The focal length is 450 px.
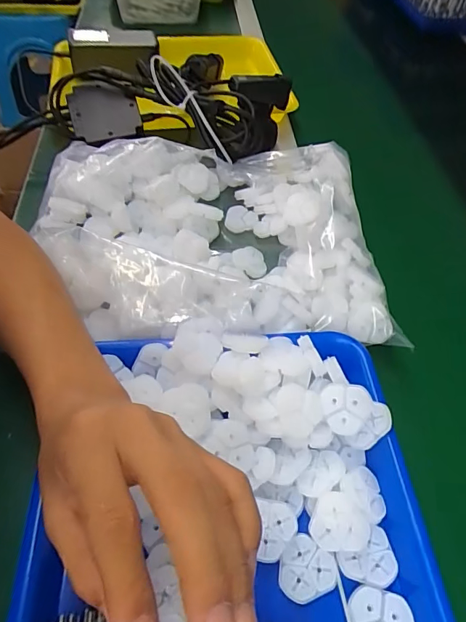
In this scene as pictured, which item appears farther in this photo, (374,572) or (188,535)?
(374,572)

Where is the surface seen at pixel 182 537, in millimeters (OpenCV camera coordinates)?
(-17, 78, 154)

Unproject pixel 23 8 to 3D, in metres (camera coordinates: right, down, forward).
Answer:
(-0.661, -0.955, 1.415)

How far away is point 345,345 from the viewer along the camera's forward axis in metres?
0.374

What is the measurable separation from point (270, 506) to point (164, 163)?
37.7cm

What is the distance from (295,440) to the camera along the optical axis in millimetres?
316

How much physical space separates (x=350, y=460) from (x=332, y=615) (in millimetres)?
97

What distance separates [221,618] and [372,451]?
8.10 inches

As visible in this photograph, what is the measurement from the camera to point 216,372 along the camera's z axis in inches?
12.74

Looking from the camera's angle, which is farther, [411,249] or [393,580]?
[411,249]

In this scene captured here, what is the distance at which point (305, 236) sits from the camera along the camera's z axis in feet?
1.515

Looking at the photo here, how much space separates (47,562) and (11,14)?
1.672 m

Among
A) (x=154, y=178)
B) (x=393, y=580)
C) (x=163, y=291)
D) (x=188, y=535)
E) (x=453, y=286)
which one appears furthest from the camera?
(x=453, y=286)

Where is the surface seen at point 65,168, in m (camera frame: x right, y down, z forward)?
(-0.183, -0.156, 0.490)

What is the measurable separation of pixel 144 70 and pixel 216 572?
1.859 ft

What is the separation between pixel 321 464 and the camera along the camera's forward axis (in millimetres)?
316

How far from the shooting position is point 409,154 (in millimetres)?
1138

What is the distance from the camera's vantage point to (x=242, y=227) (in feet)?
1.639

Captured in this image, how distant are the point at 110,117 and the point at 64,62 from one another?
9.97 inches

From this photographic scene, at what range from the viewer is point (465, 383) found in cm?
73.8

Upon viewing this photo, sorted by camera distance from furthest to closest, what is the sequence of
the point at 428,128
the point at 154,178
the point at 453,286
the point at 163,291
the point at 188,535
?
1. the point at 428,128
2. the point at 453,286
3. the point at 154,178
4. the point at 163,291
5. the point at 188,535

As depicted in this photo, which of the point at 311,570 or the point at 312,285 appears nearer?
the point at 311,570

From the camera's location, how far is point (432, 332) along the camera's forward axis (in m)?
0.783
